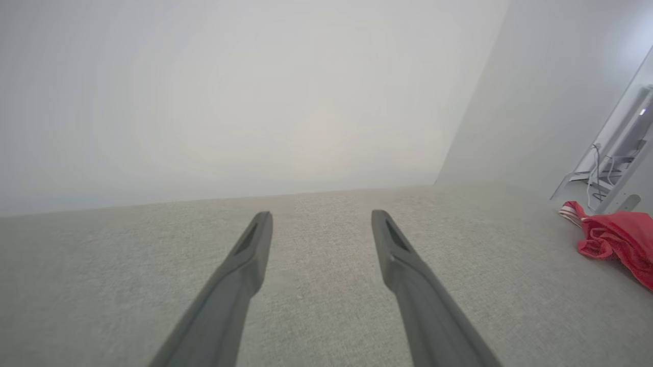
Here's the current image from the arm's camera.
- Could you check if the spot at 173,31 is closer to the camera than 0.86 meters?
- yes
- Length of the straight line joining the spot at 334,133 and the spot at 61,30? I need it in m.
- 0.447 meters
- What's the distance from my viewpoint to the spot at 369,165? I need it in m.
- 0.622 meters
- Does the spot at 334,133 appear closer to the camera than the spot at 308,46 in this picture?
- no
